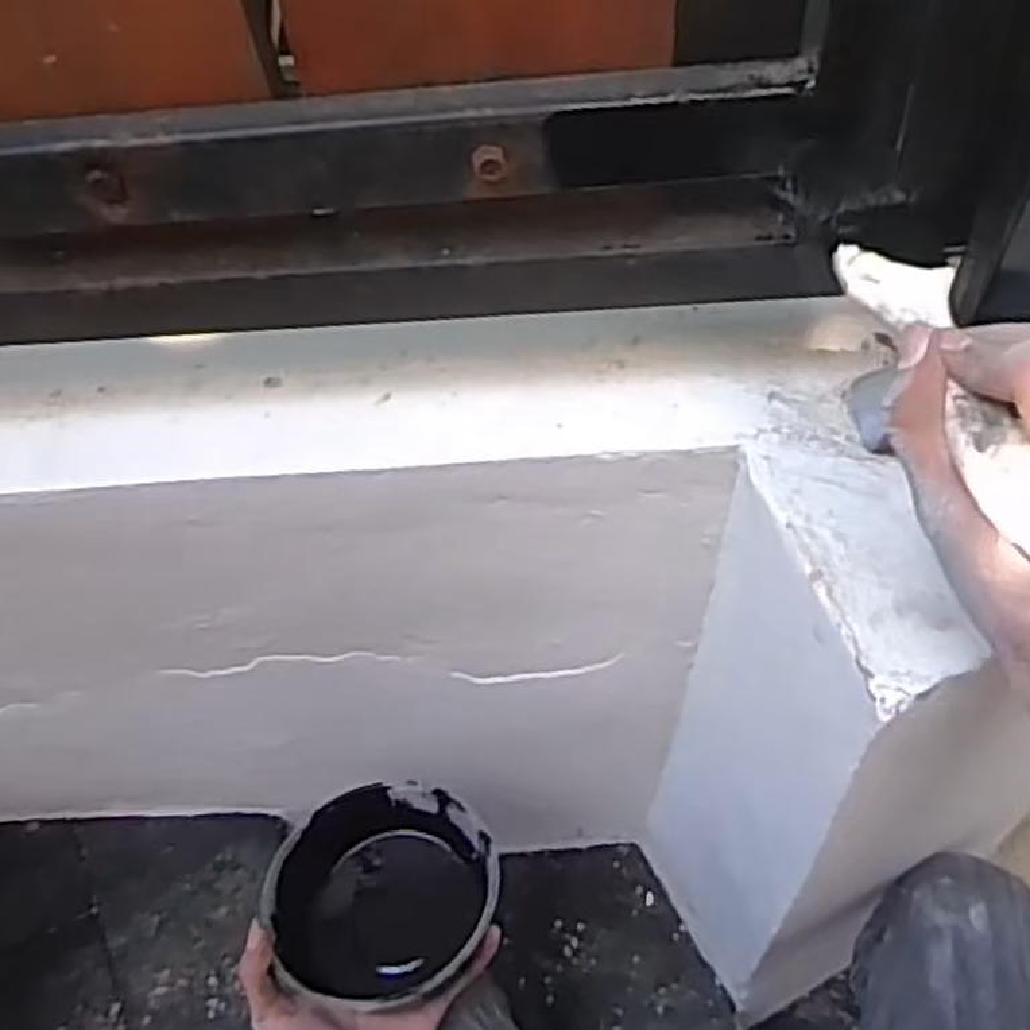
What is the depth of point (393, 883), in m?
0.647
